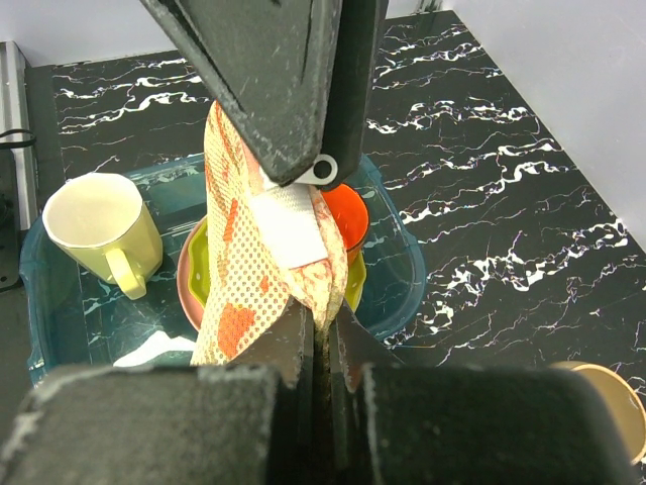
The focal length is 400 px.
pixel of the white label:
(290,225)
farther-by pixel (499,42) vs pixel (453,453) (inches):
25.4
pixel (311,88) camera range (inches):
3.2
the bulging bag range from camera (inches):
No bulging bag in this image
